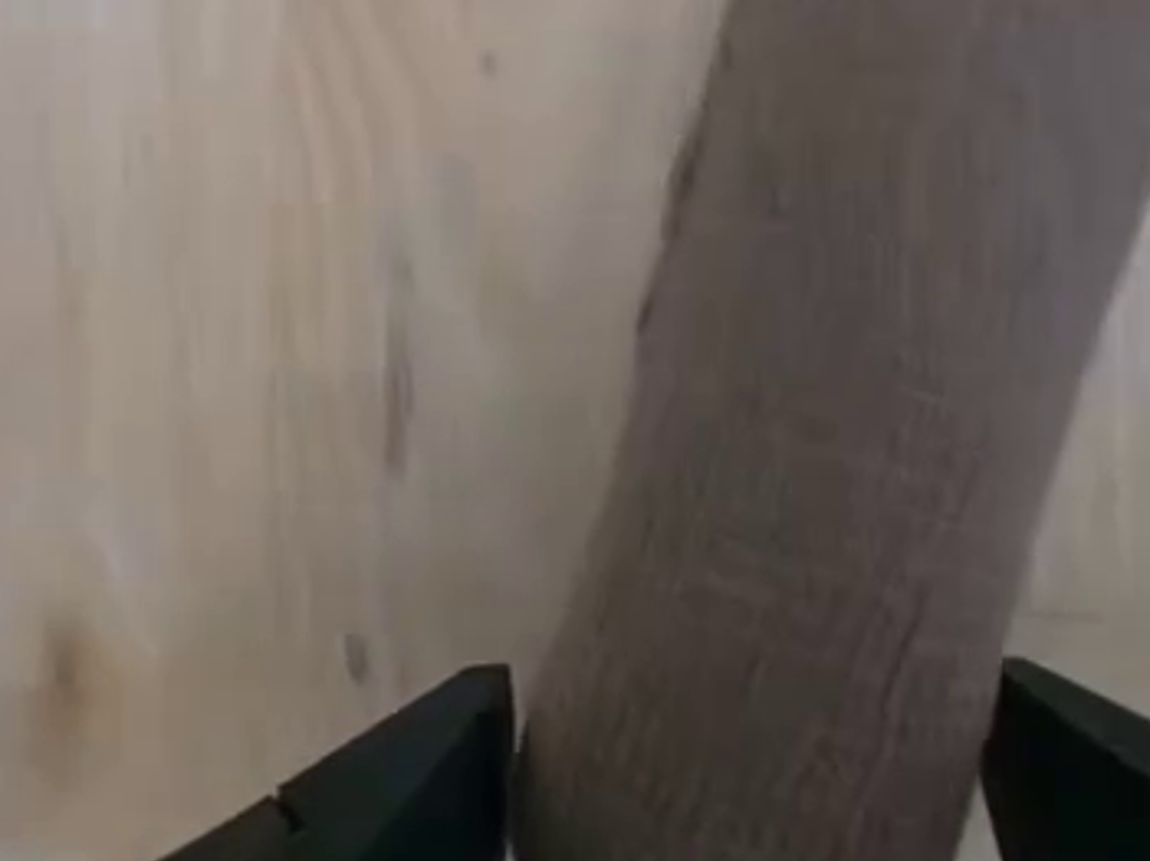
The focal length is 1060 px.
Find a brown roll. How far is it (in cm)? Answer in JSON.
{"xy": [957, 57], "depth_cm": 8.7}
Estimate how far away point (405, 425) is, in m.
0.12
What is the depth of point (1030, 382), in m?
0.09
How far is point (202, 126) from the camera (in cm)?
11.5
